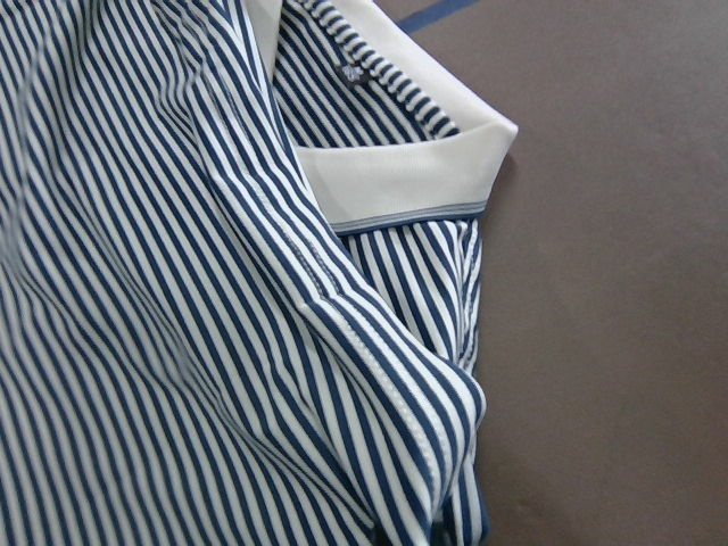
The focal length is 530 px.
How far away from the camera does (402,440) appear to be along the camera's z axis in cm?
18.7

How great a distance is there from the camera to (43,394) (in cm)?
22.6

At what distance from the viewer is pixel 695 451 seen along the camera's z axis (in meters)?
0.199

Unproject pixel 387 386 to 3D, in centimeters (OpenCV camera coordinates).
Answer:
(0.8, 4.2, 19.3)

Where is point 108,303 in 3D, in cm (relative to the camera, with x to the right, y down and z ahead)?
(-11.2, 1.4, 23.0)

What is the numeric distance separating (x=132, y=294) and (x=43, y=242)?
5.2 cm

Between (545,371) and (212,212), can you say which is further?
(212,212)

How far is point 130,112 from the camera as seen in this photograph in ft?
0.869

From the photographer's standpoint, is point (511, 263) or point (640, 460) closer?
point (640, 460)

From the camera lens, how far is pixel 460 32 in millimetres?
268

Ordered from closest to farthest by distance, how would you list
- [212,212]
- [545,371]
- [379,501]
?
1. [379,501]
2. [545,371]
3. [212,212]

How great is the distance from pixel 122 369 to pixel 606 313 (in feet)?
0.677

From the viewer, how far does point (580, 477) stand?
0.658 feet

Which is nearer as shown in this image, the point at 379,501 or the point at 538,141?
the point at 379,501

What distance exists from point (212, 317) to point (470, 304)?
0.108m

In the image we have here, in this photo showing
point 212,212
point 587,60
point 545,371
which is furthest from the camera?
point 587,60

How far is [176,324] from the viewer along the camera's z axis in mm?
221

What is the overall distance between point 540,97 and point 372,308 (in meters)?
0.136

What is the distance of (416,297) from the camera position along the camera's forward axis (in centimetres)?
22.0

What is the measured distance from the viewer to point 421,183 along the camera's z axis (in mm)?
231

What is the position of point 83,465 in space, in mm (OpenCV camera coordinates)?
(-116, 80, 216)

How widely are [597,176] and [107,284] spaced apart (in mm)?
224

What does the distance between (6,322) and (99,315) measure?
0.155 feet
